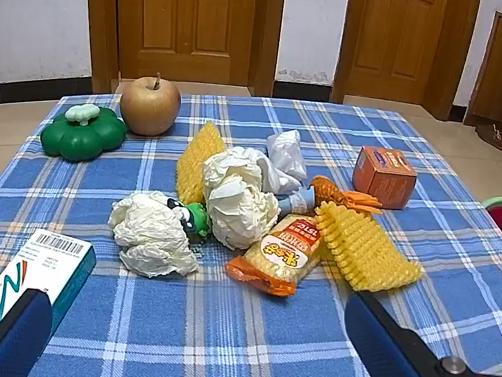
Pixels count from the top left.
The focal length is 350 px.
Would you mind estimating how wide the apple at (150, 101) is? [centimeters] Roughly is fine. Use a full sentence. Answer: A gripper closing on the apple at (150, 101) needs an opening of about 6 cm.
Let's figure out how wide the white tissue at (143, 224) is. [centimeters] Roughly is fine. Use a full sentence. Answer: The white tissue at (143, 224) is approximately 4 cm in width.
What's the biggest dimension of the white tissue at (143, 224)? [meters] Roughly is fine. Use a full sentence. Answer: A ruler laid along the white tissue at (143, 224) would read about 0.06 m.
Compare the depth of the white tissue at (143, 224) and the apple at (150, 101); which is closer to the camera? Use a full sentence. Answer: Between the white tissue at (143, 224) and the apple at (150, 101), the one closer to the camera is the white tissue.
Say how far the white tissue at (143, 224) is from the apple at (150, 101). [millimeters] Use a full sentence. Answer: The distance separating the white tissue at (143, 224) and the apple at (150, 101) is roughly 182 mm.
